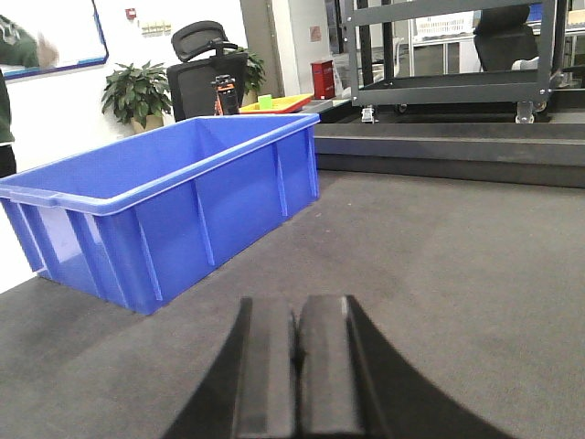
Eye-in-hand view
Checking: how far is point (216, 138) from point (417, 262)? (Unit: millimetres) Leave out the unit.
561
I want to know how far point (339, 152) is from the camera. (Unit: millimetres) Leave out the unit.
1019
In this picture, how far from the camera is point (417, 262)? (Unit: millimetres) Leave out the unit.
632
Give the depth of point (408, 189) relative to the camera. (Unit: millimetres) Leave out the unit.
876
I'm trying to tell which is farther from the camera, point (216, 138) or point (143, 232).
point (216, 138)
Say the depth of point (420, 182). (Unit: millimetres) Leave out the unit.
899
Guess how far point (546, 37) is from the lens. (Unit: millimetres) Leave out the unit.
1266
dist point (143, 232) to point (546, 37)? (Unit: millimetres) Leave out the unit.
1231
